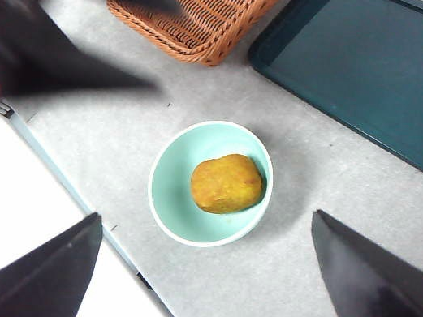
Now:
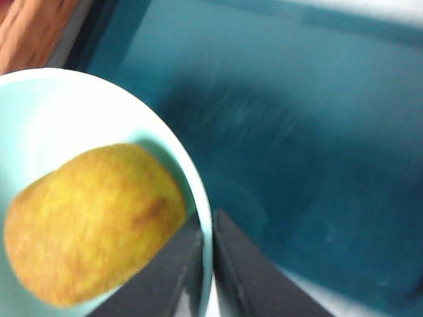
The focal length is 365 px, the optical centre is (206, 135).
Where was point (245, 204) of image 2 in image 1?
[370, 105]
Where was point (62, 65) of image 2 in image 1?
[274, 15]
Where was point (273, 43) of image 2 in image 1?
[413, 24]
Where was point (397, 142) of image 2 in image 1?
out of view
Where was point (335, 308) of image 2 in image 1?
[410, 165]
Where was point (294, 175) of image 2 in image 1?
[405, 96]
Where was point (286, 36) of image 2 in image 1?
out of view
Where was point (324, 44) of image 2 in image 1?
out of view
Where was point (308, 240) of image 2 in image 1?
[404, 129]
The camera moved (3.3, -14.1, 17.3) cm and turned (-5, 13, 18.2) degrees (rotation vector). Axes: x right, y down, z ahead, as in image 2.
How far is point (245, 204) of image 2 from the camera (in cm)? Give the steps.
Match in image 1: (370, 105)
Lens distortion: small
With the camera's turn undone = (370, 105) rotated by (5, -13, -18.2) degrees = (260, 41)
Shift in y = 41 - 204 = -163 px
Pixels from centre = 41 - 135 = -94 px
Depth = (focal length * move down - pixels from centre * move ahead) / shift = (365 * (-14.1) - (-94) * 17.3) / (-163) = (-5146.5 - (-1626.2)) / (-163) = -3520.3 / (-163) = 21.6 cm
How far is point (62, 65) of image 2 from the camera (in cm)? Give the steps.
Match in image 1: (274, 15)
Lens distortion: small
With the camera's turn undone = (274, 15) rotated by (5, -13, -18.2) degrees = (146, -23)
Shift in y = -23 - 65 = -88 px
Pixels from centre = -23 - 135 = -158 px
Depth = (focal length * move down - pixels from centre * move ahead) / shift = (365 * (-14.1) - (-158) * 17.3) / (-88) = (-5146.5 - (-2733.4)) / (-88) = -2413.1 / (-88) = 27.4 cm
